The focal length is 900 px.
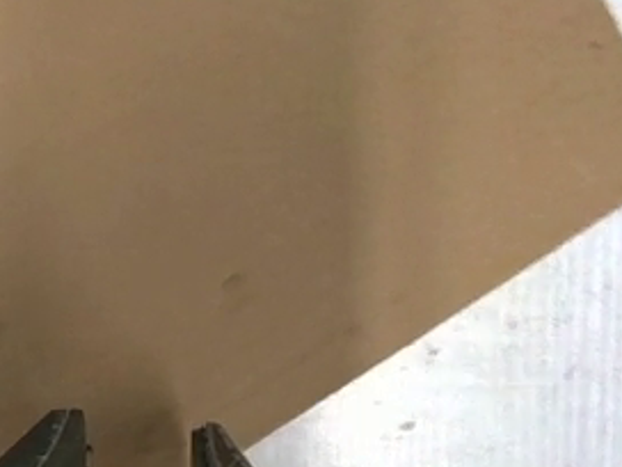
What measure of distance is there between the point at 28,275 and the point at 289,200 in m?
0.047

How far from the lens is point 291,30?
162 mm

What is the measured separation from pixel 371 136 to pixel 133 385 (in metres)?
0.061

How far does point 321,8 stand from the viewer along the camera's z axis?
0.164 meters

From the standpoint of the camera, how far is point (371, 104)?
0.166m

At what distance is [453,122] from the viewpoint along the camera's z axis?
17.0cm

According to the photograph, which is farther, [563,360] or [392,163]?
[563,360]

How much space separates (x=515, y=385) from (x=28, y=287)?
137mm

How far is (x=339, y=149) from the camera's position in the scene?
0.164m

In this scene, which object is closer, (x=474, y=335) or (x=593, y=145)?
(x=593, y=145)

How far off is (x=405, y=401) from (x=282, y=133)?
0.096 meters

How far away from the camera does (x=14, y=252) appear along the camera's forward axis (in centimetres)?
14.9

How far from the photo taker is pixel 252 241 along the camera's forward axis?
160 millimetres

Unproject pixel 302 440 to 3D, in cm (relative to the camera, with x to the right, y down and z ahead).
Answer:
(-0.2, 5.2, 22.4)

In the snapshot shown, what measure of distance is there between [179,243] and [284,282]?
20 millimetres

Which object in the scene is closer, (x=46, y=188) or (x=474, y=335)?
(x=46, y=188)

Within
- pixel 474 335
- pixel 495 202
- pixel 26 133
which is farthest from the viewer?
pixel 474 335

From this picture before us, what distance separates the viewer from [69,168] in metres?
0.151

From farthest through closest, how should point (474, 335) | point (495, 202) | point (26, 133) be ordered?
1. point (474, 335)
2. point (495, 202)
3. point (26, 133)

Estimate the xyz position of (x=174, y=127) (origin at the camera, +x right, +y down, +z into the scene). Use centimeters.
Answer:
(-2.4, -1.8, 15.6)

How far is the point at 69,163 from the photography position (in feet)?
0.497

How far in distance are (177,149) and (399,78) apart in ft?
0.136

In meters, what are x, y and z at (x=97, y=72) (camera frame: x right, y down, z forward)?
(-0.036, -0.027, 0.153)
